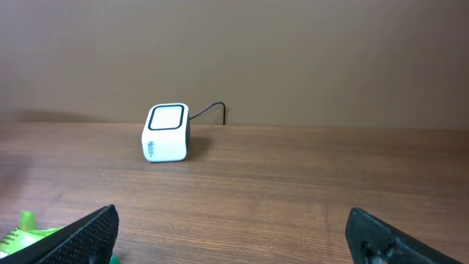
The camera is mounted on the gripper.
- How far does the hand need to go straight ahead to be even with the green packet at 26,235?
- 12.8cm
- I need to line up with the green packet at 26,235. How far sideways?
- 24.3cm to the left
